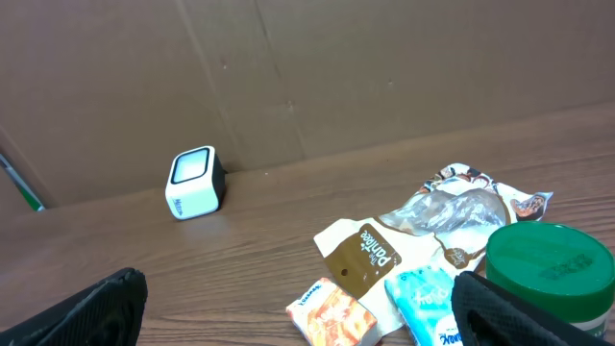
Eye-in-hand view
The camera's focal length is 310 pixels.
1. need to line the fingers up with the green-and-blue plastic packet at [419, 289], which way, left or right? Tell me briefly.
The green-and-blue plastic packet at [419, 289]? right.
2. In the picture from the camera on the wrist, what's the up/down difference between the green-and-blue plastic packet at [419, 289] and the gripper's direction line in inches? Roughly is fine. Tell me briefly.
Approximately 5 inches down.
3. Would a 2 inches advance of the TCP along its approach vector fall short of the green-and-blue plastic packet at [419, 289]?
Yes
